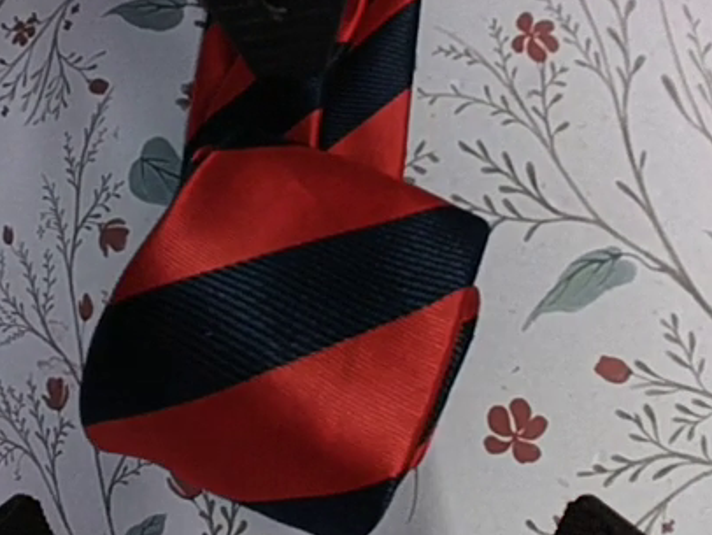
[request] Let me know the depth of pixel 193,521.
Options: 16.2 centimetres | 33.8 centimetres
[reply] 16.2 centimetres
[request] Let me know the depth of pixel 355,123.
Options: 15.2 centimetres | 10.6 centimetres
[reply] 15.2 centimetres
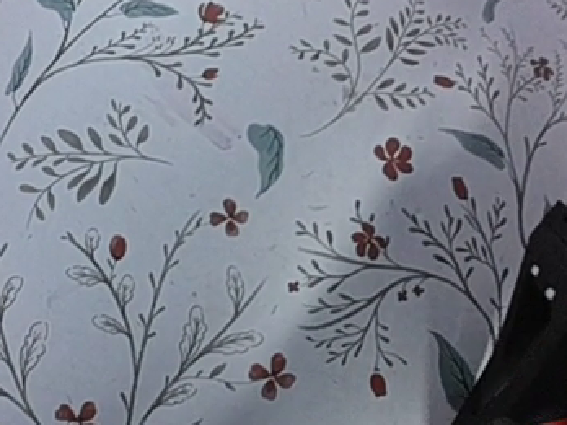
[request] Let me know the depth of pixel 463,87.
Options: 23.0 centimetres | 14.8 centimetres | 35.8 centimetres
[reply] 23.0 centimetres
[request] Let me know the depth of pixel 193,15.
Options: 21.3 centimetres | 152.0 centimetres | 41.0 centimetres | 78.9 centimetres
[reply] 21.3 centimetres
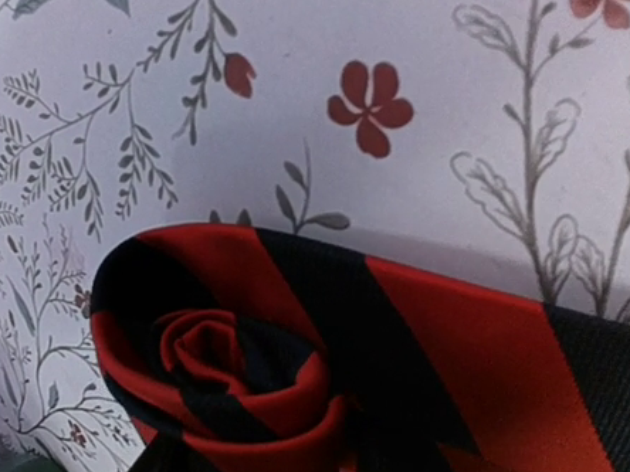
[request] Let me know the depth of pixel 131,2.
Options: 11.0 centimetres | 4.8 centimetres | 3.1 centimetres | 7.2 centimetres
[reply] 11.0 centimetres
[request] Let me know the depth of pixel 108,163.
Options: 13.1 centimetres | 8.2 centimetres
[reply] 13.1 centimetres
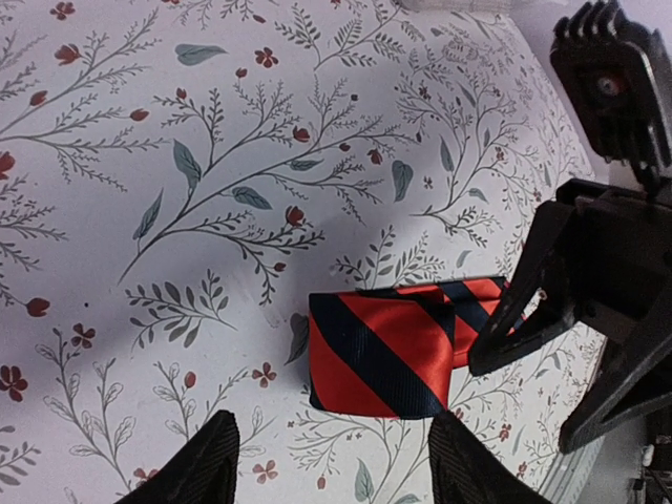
[request] Let me know the depth of pixel 351,208.
Options: 22.1 centimetres | 42.8 centimetres | 82.9 centimetres
[reply] 22.1 centimetres
[request] Let me know the depth of pixel 331,487.
Options: 17.8 centimetres | 25.6 centimetres
[reply] 17.8 centimetres
